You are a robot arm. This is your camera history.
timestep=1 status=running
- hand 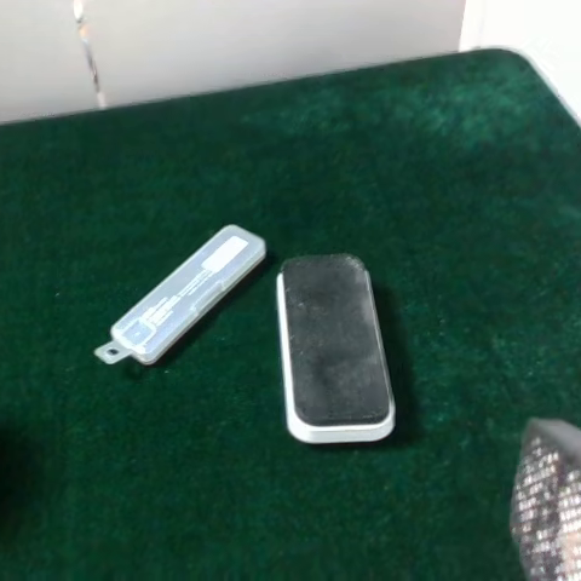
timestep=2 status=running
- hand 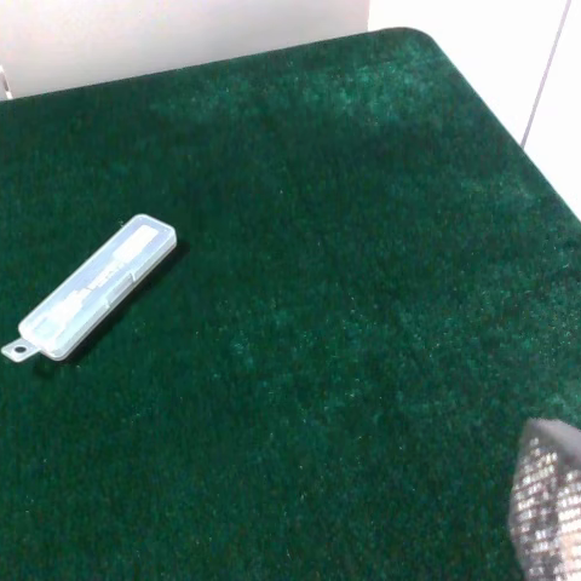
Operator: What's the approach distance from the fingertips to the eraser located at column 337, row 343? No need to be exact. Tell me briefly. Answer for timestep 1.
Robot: Looks like 30 cm.
